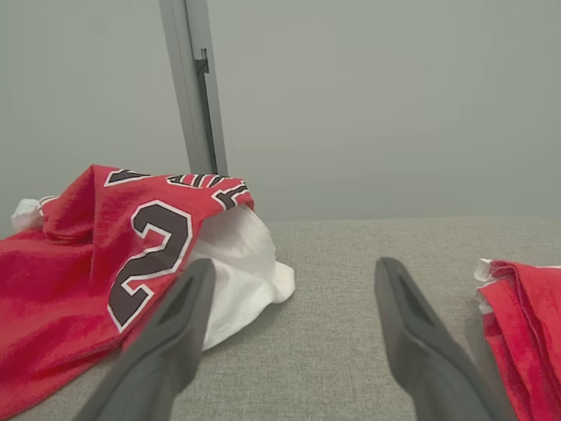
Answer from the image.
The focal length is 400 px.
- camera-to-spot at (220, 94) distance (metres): 0.651
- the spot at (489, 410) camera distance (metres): 0.062
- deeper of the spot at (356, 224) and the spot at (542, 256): spot at (356, 224)
